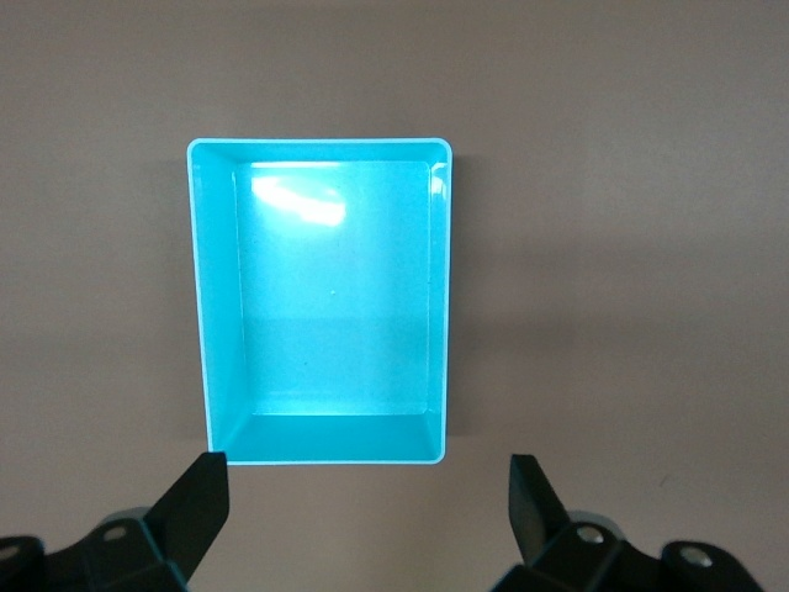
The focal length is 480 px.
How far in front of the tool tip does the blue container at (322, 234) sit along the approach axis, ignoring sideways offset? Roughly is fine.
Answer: The blue container at (322, 234) is 15 inches ahead.
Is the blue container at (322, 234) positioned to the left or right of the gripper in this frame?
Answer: I'm going with left.
